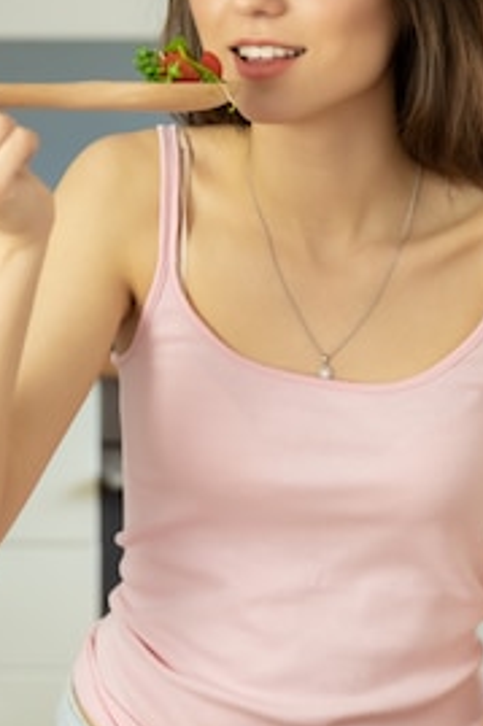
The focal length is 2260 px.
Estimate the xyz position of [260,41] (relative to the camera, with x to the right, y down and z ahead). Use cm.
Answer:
(1, -22, 159)

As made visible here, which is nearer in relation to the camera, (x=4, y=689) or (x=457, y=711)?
(x=457, y=711)

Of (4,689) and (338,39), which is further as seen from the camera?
(4,689)

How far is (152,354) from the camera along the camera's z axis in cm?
171

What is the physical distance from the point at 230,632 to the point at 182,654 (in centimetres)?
5

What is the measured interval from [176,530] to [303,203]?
283mm

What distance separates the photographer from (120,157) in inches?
69.4

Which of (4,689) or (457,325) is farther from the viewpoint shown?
(4,689)

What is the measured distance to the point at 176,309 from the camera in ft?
5.61

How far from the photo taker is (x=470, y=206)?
5.85 feet

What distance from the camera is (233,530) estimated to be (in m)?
1.68

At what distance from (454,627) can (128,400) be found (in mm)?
303

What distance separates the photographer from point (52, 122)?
3.75m

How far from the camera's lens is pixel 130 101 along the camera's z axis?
1300 mm

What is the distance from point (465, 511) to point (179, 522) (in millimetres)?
213

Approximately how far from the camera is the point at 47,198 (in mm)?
1364

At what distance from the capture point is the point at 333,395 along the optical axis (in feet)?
5.50

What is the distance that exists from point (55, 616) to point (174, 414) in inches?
65.2

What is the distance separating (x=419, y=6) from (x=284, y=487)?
0.37m

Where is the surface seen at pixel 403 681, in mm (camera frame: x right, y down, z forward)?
(119, 233, 1654)

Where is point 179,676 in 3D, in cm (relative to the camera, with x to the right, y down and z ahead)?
(-5, 23, 168)
